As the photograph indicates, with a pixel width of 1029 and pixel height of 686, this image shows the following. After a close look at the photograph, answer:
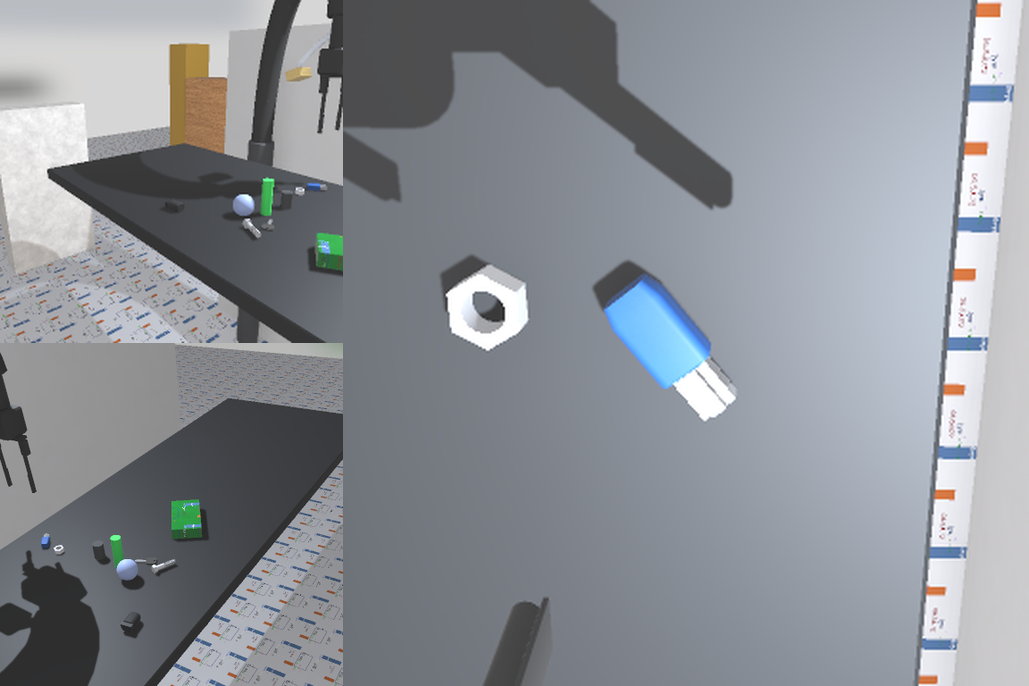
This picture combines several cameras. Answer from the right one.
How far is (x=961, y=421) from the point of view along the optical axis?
45.79 inches

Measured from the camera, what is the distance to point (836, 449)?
0.894 ft

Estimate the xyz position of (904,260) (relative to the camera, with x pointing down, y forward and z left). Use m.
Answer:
(-0.023, 0.251, -0.060)

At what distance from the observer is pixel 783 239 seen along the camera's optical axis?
252 mm

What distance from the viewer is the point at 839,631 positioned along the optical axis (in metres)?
0.295

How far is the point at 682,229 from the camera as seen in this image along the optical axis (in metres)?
0.253

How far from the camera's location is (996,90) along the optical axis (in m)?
1.021

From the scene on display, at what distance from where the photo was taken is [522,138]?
0.249 m

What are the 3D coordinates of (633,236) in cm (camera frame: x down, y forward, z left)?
(-2.9, 25.5, 1.5)

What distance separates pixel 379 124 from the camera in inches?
9.87

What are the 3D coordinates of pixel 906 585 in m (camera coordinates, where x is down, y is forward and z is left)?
(0.077, 0.287, -0.070)

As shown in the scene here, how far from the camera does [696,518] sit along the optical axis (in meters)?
0.285
